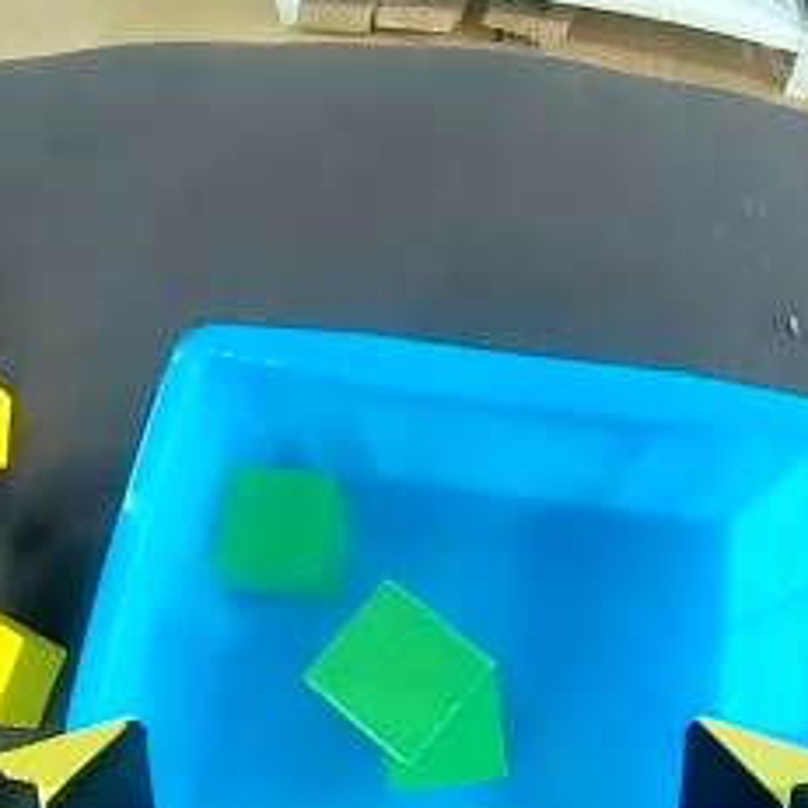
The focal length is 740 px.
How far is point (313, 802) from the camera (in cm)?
19.5
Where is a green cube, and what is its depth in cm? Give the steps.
Location: (400, 673)
Opposite edges: (378, 745), (475, 649)
Apparent span = sqrt((475 - 378)^2 + (745 - 649)^2) = 136 px
True span ≈ 2.8 cm
Depth = focal length * true span / apparent span = 740 * 2.8 / 136 = 15.2 cm
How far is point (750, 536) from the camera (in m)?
0.20
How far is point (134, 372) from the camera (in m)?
0.26
